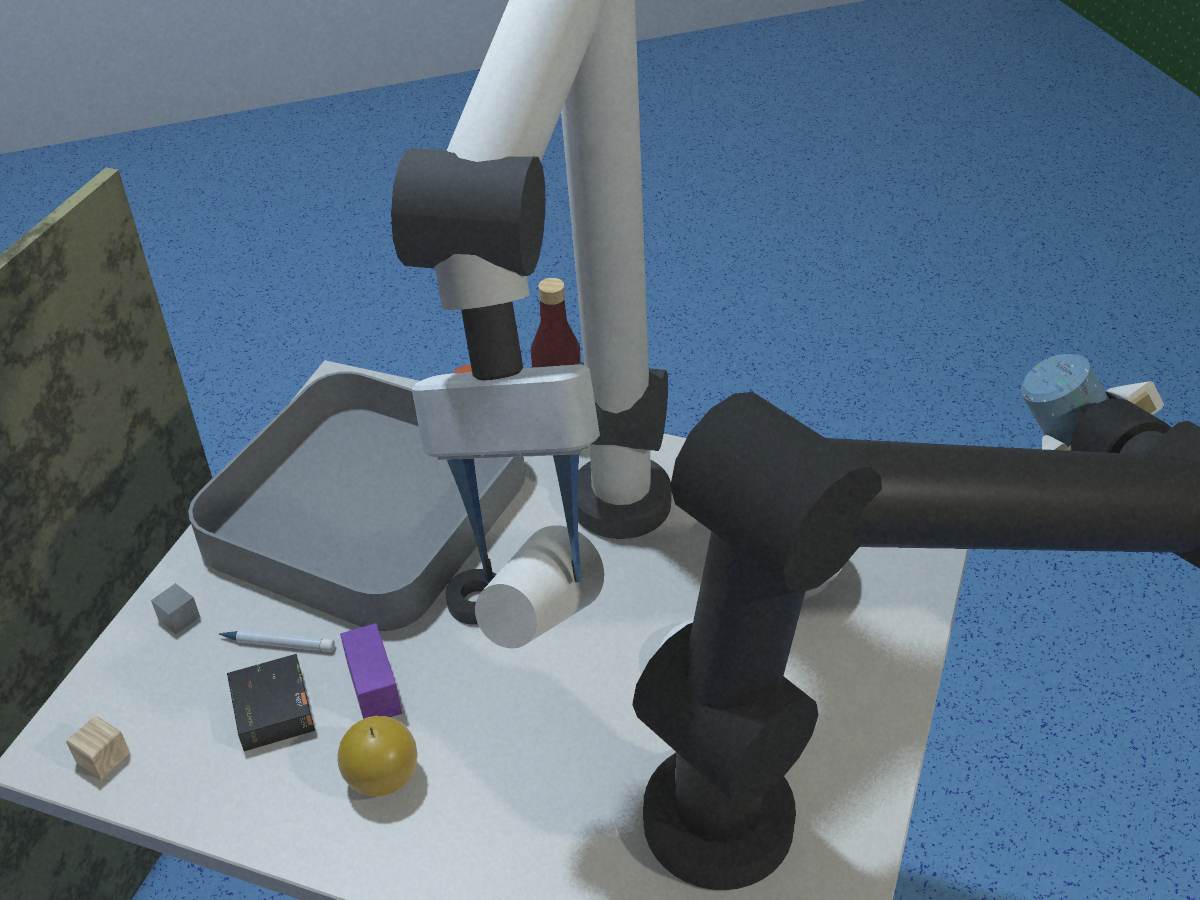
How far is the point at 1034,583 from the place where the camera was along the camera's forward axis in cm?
261.5

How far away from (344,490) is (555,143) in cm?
249.8

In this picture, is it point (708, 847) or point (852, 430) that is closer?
point (708, 847)

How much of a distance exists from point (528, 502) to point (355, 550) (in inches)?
8.42

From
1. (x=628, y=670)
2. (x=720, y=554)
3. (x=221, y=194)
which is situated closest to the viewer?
(x=720, y=554)

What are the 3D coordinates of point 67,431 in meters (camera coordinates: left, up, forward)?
(0.704, 0.024, 1.769)

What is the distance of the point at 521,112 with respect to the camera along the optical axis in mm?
1011

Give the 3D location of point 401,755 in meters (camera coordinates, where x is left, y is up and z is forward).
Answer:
(0.191, -0.293, 1.285)

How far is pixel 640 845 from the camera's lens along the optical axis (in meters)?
1.270

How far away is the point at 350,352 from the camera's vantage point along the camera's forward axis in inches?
126.88

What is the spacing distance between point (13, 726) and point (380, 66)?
287.7cm

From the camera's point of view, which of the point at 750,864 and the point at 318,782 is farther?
the point at 318,782

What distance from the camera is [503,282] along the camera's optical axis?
101.9cm

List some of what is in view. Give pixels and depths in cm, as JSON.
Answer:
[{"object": "cup", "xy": [538, 588], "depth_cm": 106.2}, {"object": "marker", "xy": [281, 640], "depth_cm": 145.5}]

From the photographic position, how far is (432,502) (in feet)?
5.318

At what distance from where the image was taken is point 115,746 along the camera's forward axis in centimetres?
134.1

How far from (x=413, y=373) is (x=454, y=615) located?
1734mm

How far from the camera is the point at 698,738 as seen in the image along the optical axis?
1.116 m
